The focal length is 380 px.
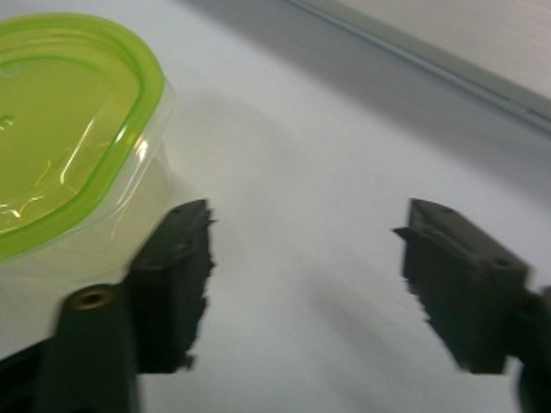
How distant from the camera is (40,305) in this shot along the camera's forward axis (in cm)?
15.5

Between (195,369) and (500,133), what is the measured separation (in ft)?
0.552

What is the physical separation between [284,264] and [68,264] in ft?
0.310

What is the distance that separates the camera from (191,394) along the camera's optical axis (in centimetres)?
13.4

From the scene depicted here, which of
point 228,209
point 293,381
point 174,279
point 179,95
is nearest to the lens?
point 174,279

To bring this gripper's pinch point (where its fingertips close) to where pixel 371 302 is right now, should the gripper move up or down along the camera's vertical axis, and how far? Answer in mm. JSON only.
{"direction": "down", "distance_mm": 30}

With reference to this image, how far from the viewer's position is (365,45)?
0.690 ft

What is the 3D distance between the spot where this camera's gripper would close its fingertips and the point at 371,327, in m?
0.054

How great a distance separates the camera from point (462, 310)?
0.074 m

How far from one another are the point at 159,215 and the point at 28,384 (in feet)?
0.368

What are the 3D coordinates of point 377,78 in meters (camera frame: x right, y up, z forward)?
(0.054, 0.068, 0.197)

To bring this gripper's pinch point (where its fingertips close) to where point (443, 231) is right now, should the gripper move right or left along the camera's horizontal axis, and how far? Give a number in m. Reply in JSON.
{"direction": "right", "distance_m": 0.028}

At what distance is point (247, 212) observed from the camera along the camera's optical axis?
0.167m

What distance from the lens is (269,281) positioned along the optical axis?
0.151 meters

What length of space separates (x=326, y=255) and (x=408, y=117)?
83 millimetres

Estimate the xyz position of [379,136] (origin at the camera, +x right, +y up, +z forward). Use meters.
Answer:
(0.050, 0.033, 0.179)

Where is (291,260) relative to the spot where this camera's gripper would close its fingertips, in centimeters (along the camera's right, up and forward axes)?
(-0.2, -1.6, 4.2)

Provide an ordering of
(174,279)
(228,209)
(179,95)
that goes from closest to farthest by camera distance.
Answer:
1. (174,279)
2. (228,209)
3. (179,95)

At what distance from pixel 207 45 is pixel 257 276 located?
0.146 metres

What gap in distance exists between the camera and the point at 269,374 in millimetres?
135

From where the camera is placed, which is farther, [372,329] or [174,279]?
[372,329]

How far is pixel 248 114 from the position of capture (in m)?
0.194

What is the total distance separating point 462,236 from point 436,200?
3.45 inches

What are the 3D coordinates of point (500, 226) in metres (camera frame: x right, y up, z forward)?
(0.092, -0.008, 0.153)

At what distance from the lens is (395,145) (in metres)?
0.176

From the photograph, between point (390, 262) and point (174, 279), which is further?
point (390, 262)

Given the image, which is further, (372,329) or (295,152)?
(295,152)
